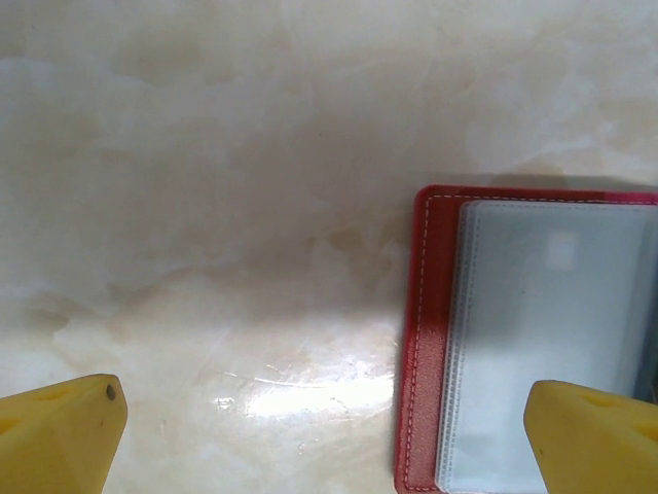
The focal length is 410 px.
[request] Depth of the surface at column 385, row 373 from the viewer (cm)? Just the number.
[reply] 13.4
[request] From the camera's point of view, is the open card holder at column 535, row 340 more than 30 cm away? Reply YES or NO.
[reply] NO.
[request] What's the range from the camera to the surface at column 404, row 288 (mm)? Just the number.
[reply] 129
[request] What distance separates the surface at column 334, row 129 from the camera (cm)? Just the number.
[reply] 12.0
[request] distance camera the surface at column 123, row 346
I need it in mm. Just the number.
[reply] 128
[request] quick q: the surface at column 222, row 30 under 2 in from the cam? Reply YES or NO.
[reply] NO.
